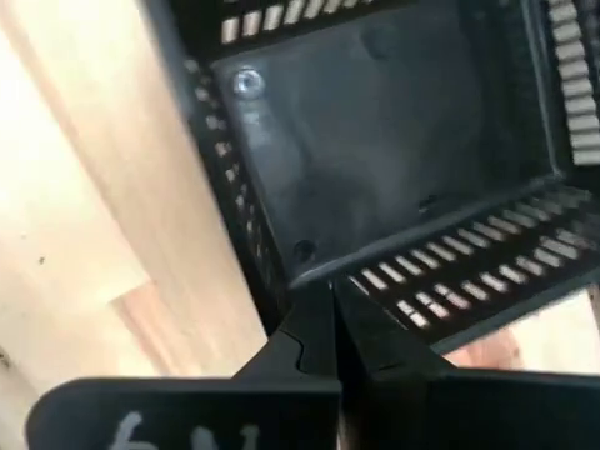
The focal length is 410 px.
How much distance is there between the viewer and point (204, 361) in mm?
194

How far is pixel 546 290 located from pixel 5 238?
0.728 ft

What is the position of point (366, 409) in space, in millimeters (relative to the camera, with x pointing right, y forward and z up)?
(11, 68, -31)

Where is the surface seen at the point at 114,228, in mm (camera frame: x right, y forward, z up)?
(-82, 175, -1)

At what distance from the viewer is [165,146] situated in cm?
17.5

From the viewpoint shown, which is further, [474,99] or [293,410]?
[474,99]

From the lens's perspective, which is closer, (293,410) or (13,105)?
(293,410)

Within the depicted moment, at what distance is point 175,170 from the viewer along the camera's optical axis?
0.177 meters

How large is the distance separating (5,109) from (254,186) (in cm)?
10.5

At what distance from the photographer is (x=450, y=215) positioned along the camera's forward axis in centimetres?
20.5

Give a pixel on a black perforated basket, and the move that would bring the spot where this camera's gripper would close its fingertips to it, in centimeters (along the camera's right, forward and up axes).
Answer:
[380, 138], offset (3.1, 8.0, 5.9)

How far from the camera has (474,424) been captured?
0.123 ft

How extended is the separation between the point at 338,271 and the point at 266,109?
0.081 metres

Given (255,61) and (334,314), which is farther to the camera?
(255,61)

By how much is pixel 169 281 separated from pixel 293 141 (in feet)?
0.279

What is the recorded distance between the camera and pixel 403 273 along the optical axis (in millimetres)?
185

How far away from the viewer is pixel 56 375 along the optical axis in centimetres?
17.9

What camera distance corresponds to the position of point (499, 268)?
0.176 m
